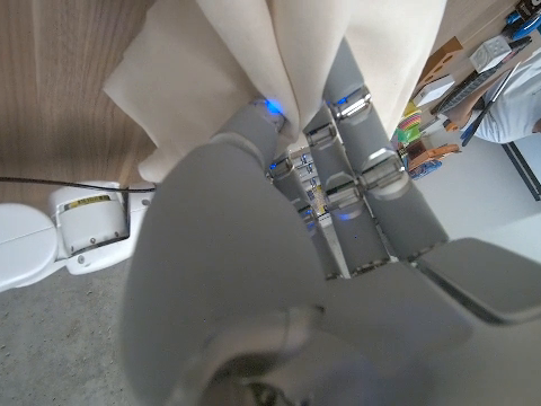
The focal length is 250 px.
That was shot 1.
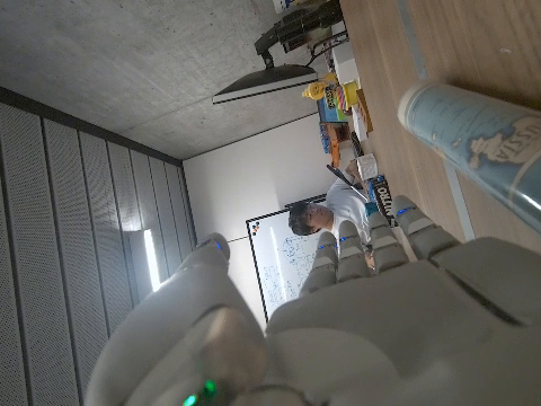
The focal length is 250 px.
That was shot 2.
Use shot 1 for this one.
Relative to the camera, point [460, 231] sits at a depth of 195 cm.
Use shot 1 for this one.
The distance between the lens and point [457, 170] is 191 cm.
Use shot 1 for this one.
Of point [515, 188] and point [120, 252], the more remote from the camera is point [515, 188].
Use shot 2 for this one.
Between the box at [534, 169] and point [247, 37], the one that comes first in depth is the box at [534, 169].
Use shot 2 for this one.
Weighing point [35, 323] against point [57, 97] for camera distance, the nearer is point [35, 323].
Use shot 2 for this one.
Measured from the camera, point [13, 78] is 130 cm away.
